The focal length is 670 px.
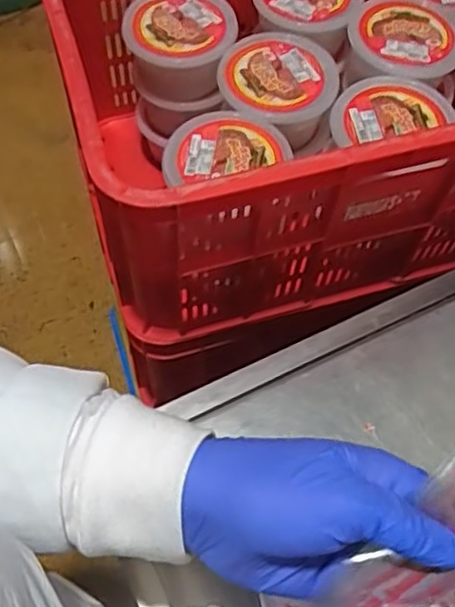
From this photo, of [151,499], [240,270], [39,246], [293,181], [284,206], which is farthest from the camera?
[39,246]

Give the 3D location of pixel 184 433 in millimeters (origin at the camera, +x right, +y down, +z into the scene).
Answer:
(-20, 59, 303)

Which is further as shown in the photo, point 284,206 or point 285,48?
point 285,48

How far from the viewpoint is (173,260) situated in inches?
23.92

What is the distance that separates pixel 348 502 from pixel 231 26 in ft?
1.880

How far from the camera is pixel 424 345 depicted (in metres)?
0.690

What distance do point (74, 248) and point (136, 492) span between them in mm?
1475

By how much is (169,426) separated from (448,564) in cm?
13.1

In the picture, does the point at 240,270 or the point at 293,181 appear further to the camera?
the point at 240,270

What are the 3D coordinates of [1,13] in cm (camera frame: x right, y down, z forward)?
(-70.4, -89.9, 205.4)

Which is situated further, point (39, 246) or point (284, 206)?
point (39, 246)

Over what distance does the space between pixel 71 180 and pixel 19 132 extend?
0.222m

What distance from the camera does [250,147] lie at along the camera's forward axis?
62.7 cm

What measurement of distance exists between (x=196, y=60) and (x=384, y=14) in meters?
0.202

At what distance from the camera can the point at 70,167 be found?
72.15 inches

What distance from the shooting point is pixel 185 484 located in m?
0.289

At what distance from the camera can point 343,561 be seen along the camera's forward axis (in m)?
0.301

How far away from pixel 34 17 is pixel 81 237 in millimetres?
850

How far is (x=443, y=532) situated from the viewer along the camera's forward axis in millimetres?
280

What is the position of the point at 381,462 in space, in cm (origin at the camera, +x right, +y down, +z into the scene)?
(6.8, 7.0, 29.7)

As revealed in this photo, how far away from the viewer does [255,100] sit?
0.653 m

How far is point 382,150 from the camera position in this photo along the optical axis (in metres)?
0.545

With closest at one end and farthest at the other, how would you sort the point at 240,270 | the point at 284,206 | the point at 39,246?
the point at 284,206 → the point at 240,270 → the point at 39,246
